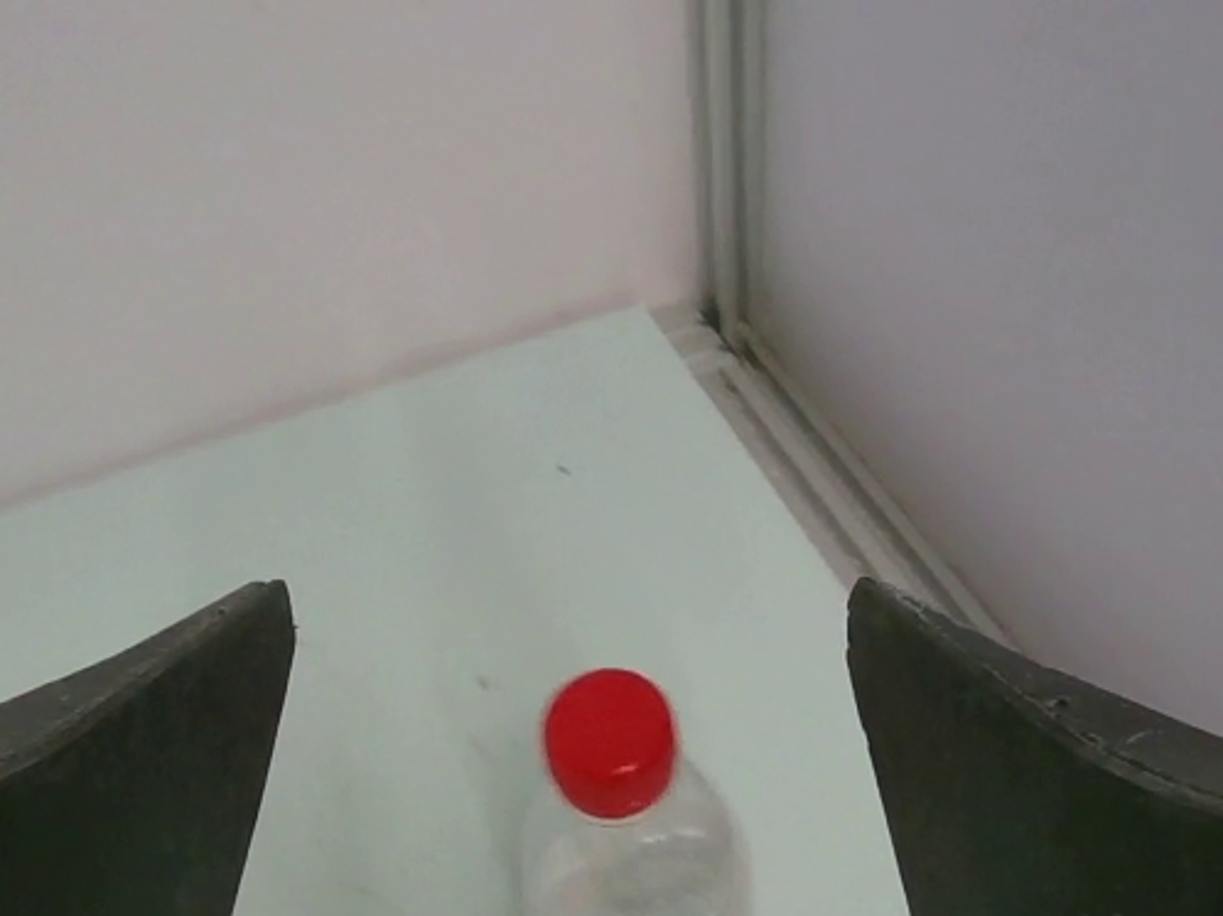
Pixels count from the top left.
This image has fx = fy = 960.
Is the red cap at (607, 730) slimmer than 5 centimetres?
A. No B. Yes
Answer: B.
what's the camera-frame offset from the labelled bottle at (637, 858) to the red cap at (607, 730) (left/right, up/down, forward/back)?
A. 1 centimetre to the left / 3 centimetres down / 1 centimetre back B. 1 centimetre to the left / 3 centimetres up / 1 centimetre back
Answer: B.
